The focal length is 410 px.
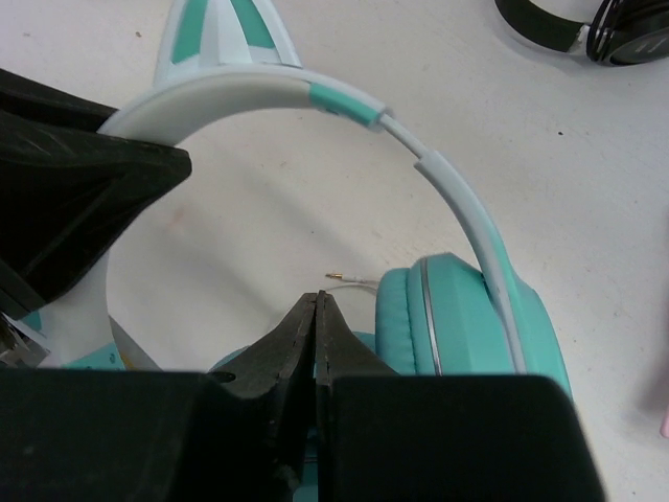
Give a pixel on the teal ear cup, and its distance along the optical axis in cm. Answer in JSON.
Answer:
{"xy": [460, 314], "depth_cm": 12.1}

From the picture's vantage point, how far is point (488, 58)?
354 millimetres

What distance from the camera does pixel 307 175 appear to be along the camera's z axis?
0.359 metres

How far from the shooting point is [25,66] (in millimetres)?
402

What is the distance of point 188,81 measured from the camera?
0.132 metres

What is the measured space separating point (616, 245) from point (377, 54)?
0.843ft

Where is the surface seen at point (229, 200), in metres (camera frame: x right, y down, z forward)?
(-0.094, -0.050, 0.364)

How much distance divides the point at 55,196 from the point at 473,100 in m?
0.325

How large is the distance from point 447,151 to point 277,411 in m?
0.337

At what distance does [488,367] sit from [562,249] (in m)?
0.260

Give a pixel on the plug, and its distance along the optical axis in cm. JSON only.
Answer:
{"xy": [332, 276], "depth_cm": 34.6}

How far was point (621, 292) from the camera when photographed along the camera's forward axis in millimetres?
321

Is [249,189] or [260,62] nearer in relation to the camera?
[260,62]

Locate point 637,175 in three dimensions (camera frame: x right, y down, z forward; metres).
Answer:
(0.246, -0.067, 0.329)

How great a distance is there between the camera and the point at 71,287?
14.8cm

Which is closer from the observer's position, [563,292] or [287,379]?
[287,379]

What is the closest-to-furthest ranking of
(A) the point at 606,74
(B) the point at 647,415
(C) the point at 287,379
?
(C) the point at 287,379 < (B) the point at 647,415 < (A) the point at 606,74

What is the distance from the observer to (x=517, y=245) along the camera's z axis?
333 mm

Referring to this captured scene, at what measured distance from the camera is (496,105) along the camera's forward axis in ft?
1.142
